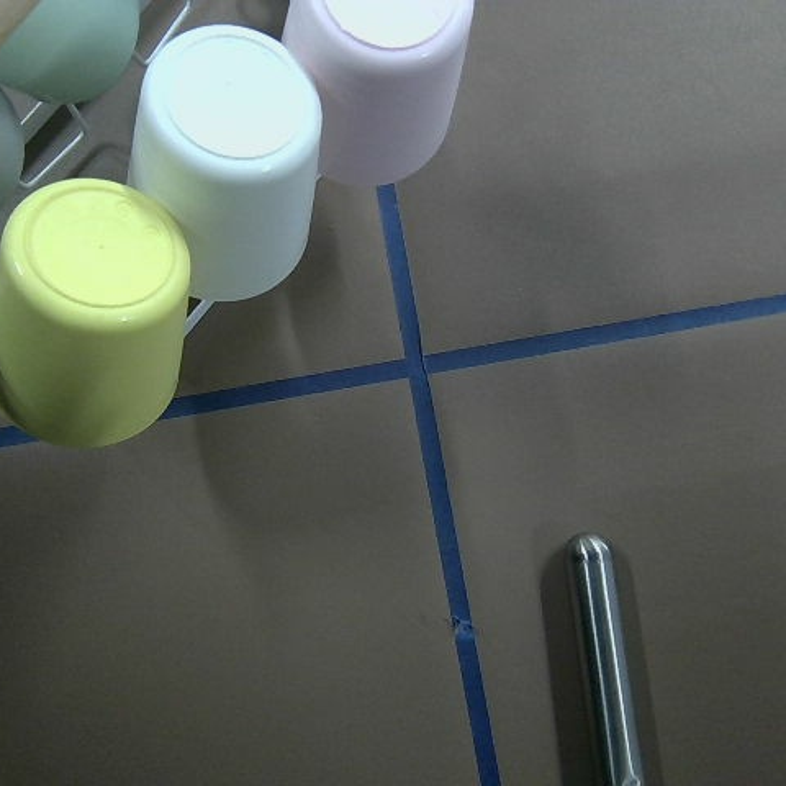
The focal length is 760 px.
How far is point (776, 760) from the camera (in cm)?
38.4
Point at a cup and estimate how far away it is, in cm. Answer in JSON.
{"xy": [89, 298], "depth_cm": 23.1}
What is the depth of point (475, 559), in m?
0.385
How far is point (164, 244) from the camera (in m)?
0.248
